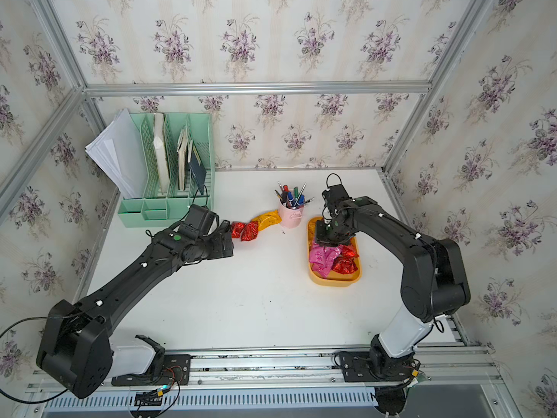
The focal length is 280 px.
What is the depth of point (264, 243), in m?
1.03
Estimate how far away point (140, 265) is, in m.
0.51
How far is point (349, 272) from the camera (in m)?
0.90
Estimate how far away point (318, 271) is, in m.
0.92
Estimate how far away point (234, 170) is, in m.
1.26
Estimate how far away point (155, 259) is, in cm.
52.8
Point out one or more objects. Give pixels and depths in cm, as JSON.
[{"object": "dark blue book", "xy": [196, 165], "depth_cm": 112.7}, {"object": "green desk file organizer", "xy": [177, 152], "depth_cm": 99.9}, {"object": "tan worn-edge book", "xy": [181, 149], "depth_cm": 100.1}, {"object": "pens in cup", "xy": [295, 200], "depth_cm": 101.4}]
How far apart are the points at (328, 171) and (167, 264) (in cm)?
92.9
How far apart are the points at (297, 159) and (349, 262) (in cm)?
52.4
